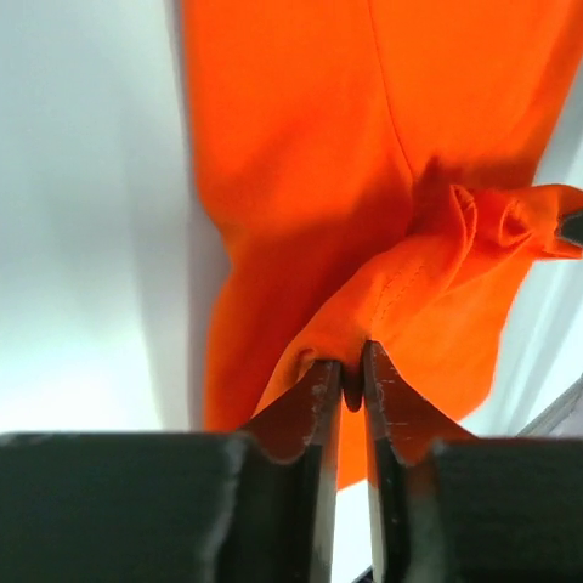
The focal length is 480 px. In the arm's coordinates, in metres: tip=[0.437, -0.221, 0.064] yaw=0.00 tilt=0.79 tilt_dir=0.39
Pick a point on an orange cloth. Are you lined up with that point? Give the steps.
Orange cloth: pixel (343, 114)
Where the gripper would land if lowered vertically: (329, 330)
Error right in the image ≈ 0.037 m
Error up in the image ≈ 0.055 m
Image right, in the arm's axes = (cos(yaw), sin(yaw)) = (cos(0.00), sin(0.00)) = (1.000, 0.000)
Image up, in the arm's axes = (-sin(yaw), cos(yaw)) = (0.000, 1.000)
Move = error right · image right + error up · image up = 0.037 · (1.000, 0.000) + 0.055 · (0.000, 1.000) = (0.037, 0.055) m
New position = tip + move = (0.437, -0.221) + (0.037, 0.055) = (0.474, -0.166) m
Distance to move = √(0.037² + 0.055²) = 0.066 m
Lined up (within 0.02 m)? 0.066 ≥ 0.02, so no
